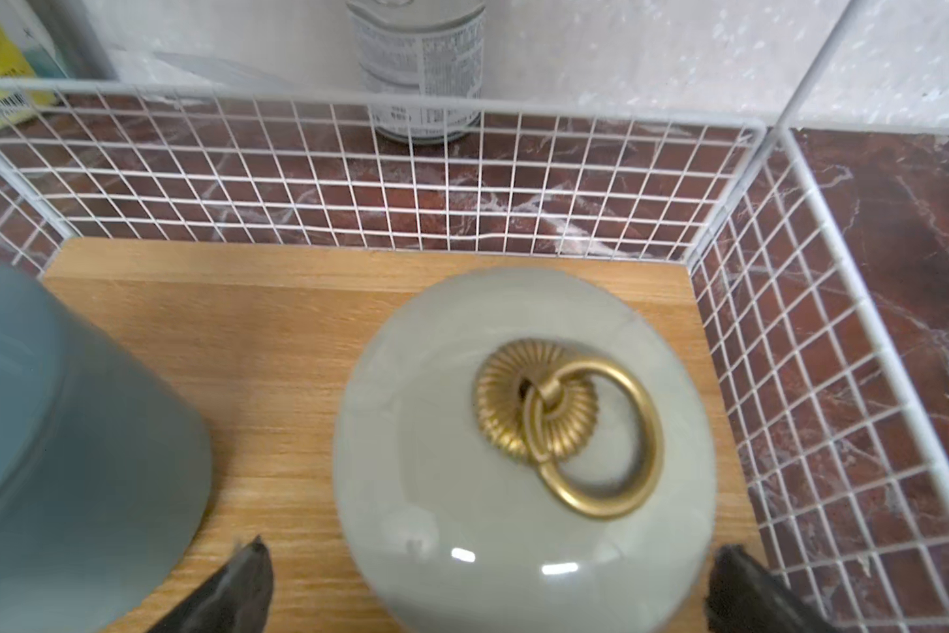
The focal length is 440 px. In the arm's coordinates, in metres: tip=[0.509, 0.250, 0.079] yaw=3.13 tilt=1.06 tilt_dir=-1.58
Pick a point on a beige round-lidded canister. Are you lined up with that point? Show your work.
Beige round-lidded canister: at (520, 479)
Where the gripper would land if lowered vertically: (490, 563)
Offset right in the image ≈ 0.004 m
Offset up in the image ≈ 0.007 m
Image right, in the arm's axes = (cos(yaw), sin(yaw)) = (cos(3.13), sin(3.13)) = (-1.000, 0.012)
Image up, in the arm's axes = (-sin(yaw), cos(yaw)) = (-0.012, -1.000)
Move = offset right * image right + offset up * image up = 0.004 * (-1.000, 0.012) + 0.007 * (-0.012, -1.000) = (-0.004, -0.007) m
New position = tip + move = (0.509, 0.250) + (-0.004, -0.007) = (0.505, 0.243) m
Distance to move = sqrt((-0.004)^2 + (-0.007)^2) = 0.008 m
Lined up (within 0.02 m)? 0.008 < 0.02, so yes
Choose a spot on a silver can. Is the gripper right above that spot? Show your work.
Silver can: at (416, 44)
Where the gripper would land if lowered vertically: (490, 563)
Offset right in the image ≈ -0.038 m
Offset up in the image ≈ 0.214 m
Image right, in the arm's axes = (cos(yaw), sin(yaw)) = (cos(3.13), sin(3.13)) = (-1.000, 0.012)
Image up, in the arm's axes = (-sin(yaw), cos(yaw)) = (-0.012, -1.000)
Move = offset right * image right + offset up * image up = -0.038 * (-1.000, 0.012) + 0.214 * (-0.012, -1.000) = (0.035, -0.214) m
New position = tip + move = (0.509, 0.250) + (0.035, -0.214) = (0.544, 0.036) m
Distance to move = sqrt(0.035^2 + (-0.214)^2) = 0.217 m
Lined up (within 0.02 m)? 0.217 >= 0.02, so no
